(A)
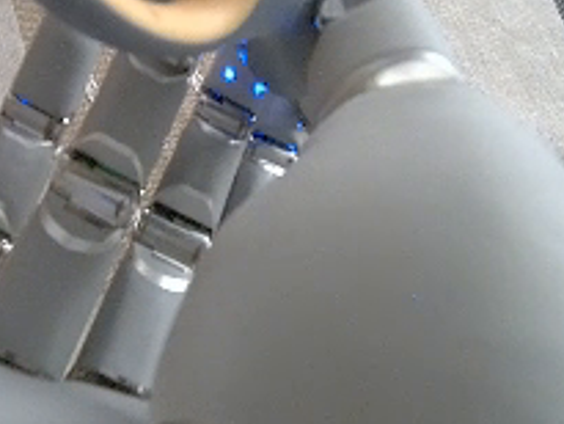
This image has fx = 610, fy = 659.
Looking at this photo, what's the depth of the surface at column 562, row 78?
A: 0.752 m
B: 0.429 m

A

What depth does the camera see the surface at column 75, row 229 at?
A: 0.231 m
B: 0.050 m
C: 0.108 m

C

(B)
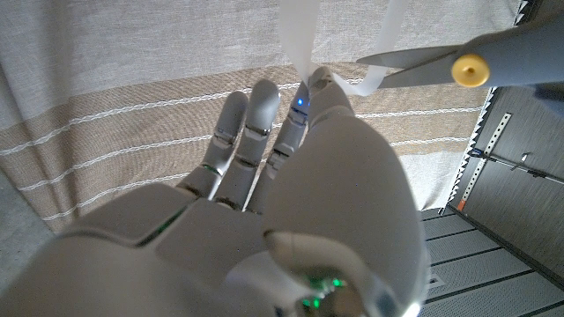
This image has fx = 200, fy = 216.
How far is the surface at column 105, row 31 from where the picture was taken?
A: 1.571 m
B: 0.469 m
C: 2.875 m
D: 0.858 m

B

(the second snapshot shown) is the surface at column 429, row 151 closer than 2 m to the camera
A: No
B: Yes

B

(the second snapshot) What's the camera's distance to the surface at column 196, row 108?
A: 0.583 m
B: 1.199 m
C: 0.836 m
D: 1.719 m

A

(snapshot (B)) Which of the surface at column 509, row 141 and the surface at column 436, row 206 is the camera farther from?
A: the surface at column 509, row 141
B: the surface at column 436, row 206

A

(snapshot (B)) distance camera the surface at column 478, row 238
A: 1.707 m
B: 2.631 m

A

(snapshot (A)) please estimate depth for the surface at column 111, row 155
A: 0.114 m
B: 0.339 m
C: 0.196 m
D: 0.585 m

A

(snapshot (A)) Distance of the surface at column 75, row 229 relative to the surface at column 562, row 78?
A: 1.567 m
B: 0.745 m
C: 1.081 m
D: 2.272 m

B

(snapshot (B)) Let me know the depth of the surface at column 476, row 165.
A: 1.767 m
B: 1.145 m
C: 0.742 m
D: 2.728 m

A

